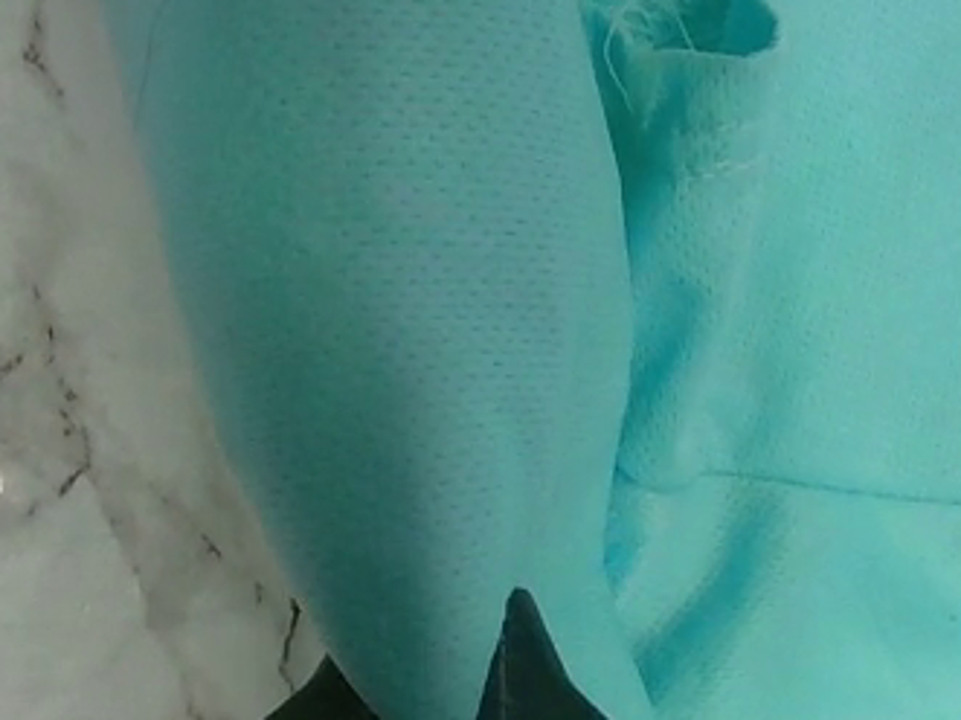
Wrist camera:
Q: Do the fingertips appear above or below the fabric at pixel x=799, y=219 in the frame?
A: Below
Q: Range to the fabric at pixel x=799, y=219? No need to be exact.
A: Around 18 cm
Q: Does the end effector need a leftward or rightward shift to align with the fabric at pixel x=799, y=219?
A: Right
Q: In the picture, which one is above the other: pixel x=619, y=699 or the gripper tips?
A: The gripper tips
